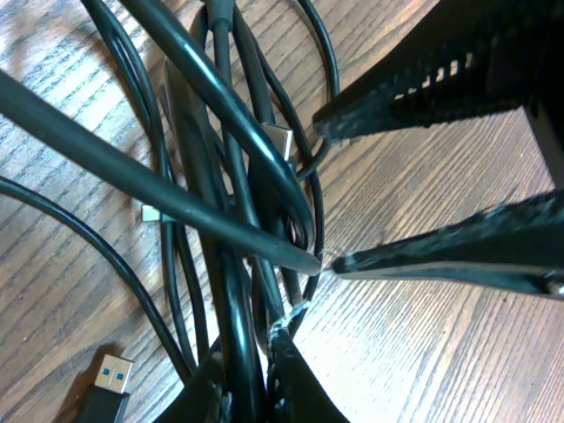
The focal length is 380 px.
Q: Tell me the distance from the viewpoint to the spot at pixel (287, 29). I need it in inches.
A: It's 7.7 inches away.
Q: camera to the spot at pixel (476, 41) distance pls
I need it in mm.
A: Looks like 116 millimeters.
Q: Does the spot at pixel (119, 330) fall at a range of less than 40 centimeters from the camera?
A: yes
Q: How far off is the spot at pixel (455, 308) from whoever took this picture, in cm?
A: Depth: 25.5 centimeters.
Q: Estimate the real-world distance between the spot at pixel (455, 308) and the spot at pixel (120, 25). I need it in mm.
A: ~249 millimeters
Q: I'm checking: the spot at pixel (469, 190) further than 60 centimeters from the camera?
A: no
